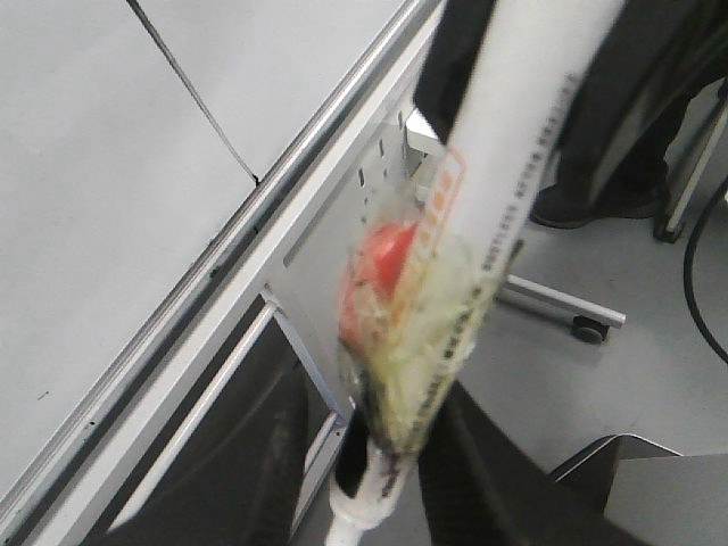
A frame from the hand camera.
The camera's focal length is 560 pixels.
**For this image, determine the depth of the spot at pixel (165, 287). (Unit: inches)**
Close to 12.7 inches.

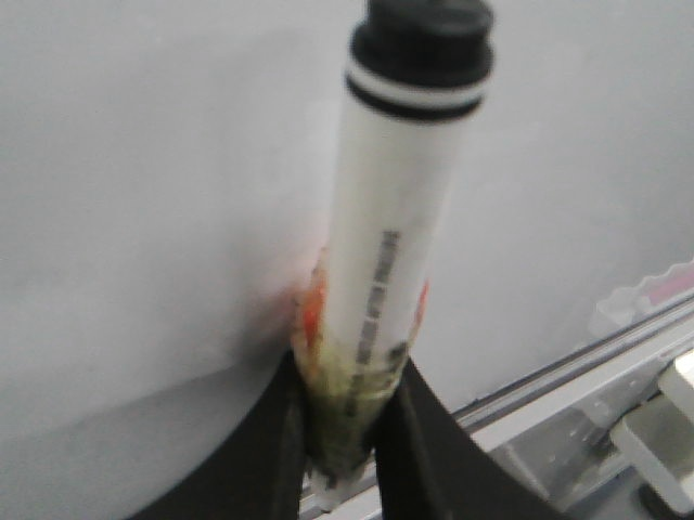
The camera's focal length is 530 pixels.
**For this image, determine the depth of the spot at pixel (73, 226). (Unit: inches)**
Close to 3.0 inches.

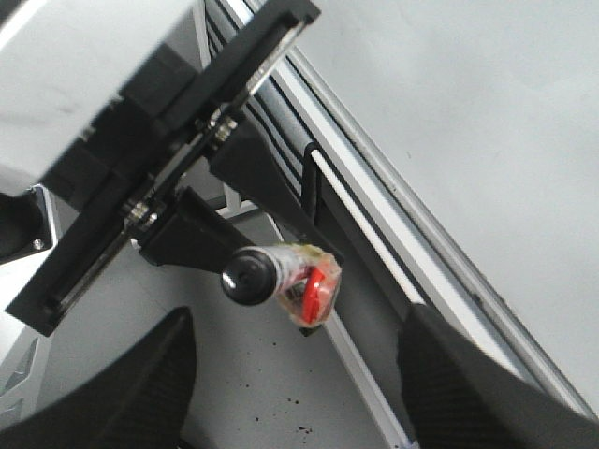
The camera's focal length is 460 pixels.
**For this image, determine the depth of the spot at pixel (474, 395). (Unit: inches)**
Close to 2.9 inches.

